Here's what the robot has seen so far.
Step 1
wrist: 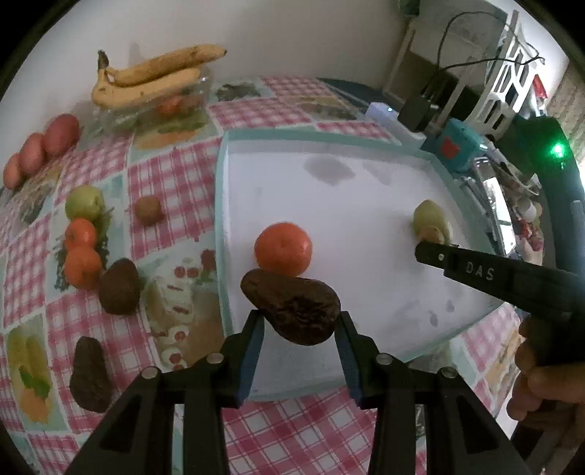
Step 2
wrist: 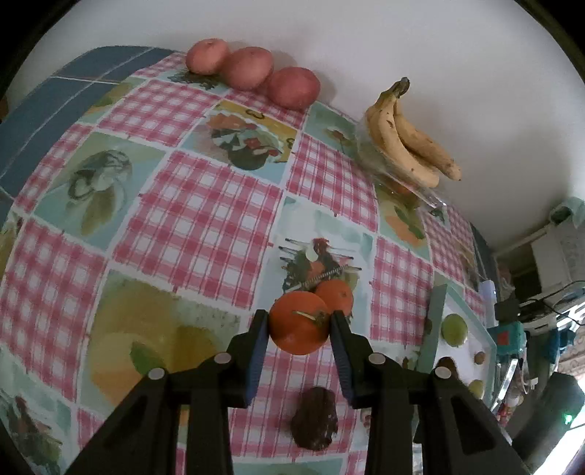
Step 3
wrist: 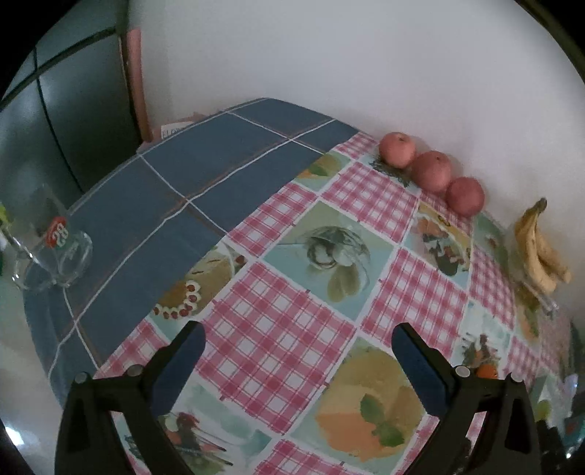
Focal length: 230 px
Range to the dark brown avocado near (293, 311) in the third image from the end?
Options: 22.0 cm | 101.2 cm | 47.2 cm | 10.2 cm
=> 10.2 cm
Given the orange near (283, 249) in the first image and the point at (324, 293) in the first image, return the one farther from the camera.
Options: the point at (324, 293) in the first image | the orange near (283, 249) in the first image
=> the orange near (283, 249) in the first image
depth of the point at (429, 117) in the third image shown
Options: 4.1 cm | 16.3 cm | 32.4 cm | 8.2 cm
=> 32.4 cm
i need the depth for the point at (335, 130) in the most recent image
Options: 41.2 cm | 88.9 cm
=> 41.2 cm
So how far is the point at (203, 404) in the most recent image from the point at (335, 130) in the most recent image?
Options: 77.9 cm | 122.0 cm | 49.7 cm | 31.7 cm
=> 49.7 cm
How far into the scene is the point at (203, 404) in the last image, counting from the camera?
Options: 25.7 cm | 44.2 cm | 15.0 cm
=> 15.0 cm
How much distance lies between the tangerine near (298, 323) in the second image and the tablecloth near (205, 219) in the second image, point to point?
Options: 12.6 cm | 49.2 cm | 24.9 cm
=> 12.6 cm
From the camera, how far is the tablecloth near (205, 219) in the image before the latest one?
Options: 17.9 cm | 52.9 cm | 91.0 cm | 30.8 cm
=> 17.9 cm
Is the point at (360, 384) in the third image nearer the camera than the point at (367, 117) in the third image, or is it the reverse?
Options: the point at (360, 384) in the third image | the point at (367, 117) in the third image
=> the point at (360, 384) in the third image
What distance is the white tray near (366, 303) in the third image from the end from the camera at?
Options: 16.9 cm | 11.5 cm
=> 16.9 cm
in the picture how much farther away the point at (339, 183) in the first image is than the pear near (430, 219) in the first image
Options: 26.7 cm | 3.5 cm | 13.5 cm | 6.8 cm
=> 3.5 cm
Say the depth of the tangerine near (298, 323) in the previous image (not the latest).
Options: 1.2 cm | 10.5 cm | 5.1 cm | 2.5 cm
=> 10.5 cm
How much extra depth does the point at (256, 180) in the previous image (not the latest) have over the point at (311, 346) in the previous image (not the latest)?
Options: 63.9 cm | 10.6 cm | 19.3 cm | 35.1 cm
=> 10.6 cm
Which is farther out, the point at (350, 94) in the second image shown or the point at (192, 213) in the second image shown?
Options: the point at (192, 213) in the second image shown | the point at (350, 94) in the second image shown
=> the point at (350, 94) in the second image shown
